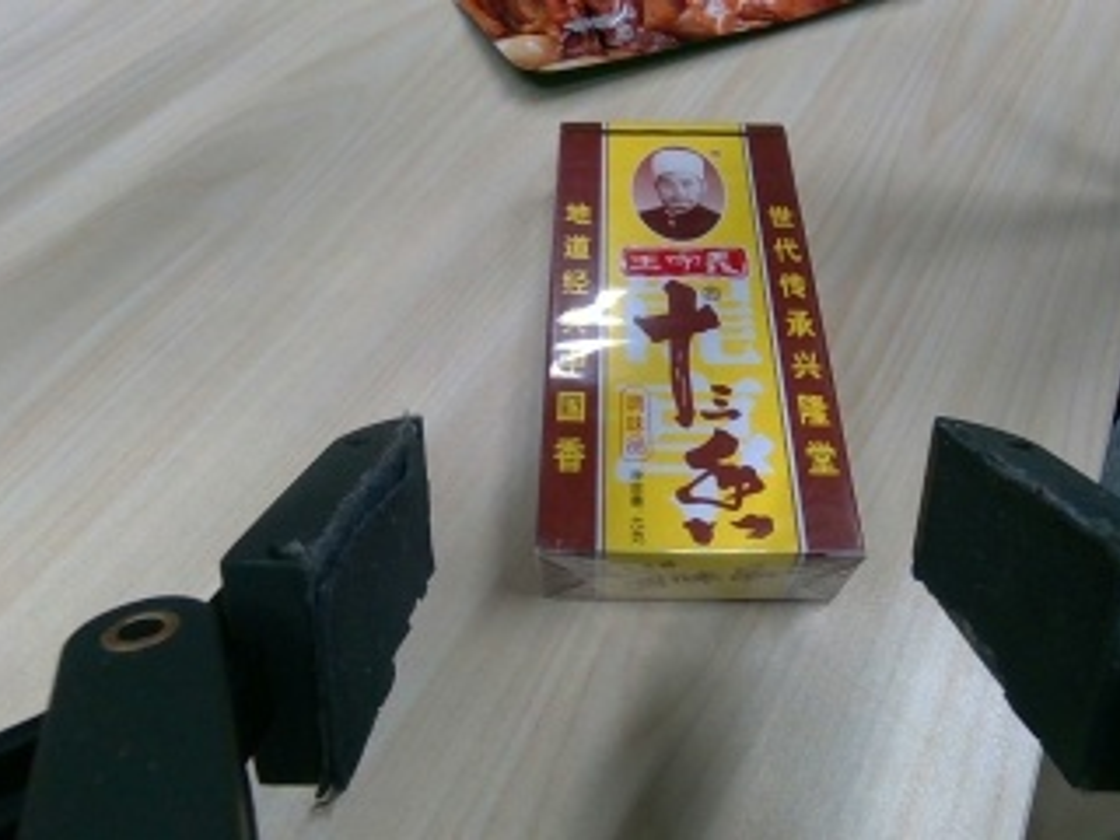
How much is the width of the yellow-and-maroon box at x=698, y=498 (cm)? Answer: 5.6 centimeters
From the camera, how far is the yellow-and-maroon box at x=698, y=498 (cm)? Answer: 13.9 centimeters
